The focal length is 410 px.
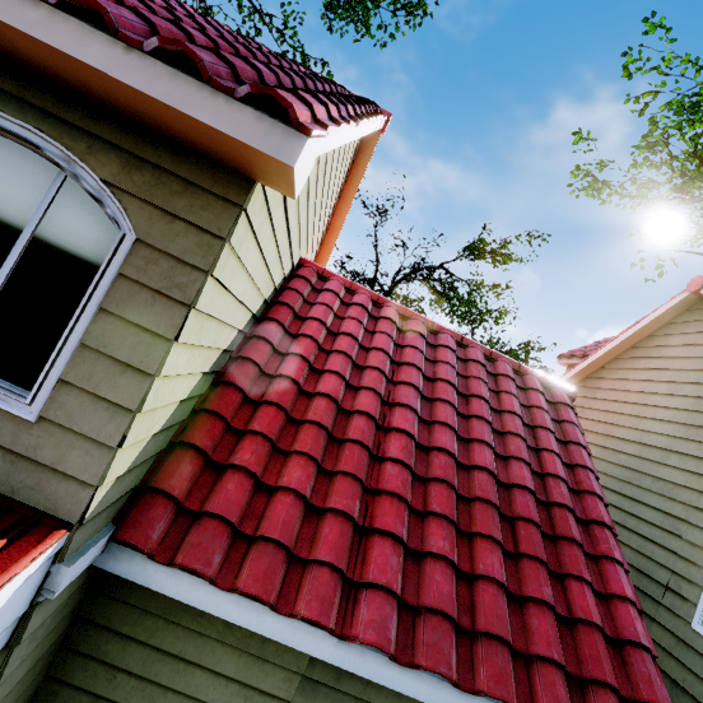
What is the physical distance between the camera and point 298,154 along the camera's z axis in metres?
2.27

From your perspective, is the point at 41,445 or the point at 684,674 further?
the point at 684,674

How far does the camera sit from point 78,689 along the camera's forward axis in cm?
356

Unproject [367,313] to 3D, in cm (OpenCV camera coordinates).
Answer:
(25, -61, 644)

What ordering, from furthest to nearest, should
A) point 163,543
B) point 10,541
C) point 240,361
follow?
point 240,361
point 163,543
point 10,541

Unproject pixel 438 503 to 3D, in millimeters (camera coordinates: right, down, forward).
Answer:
(922, 1594, 4408)

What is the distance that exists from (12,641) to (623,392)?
32.2 feet

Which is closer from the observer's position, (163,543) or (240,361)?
(163,543)

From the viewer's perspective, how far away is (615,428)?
27.4ft

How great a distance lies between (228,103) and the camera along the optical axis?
223 centimetres

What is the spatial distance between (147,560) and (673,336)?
935 cm

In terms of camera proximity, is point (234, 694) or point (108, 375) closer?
point (108, 375)

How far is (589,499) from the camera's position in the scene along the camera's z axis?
5.41 metres

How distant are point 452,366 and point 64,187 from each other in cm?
519

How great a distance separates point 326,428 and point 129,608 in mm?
2308

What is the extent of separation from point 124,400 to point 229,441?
1.59 meters

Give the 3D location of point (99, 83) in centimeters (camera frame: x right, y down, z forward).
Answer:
(-149, -159, 232)

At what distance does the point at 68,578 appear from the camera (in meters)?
2.62

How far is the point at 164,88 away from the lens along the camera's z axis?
220 centimetres

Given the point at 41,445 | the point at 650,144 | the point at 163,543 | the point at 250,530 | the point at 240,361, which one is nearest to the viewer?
the point at 41,445

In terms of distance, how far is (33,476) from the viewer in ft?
8.30

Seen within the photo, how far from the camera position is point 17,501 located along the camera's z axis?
2524 mm

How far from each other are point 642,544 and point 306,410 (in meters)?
6.23
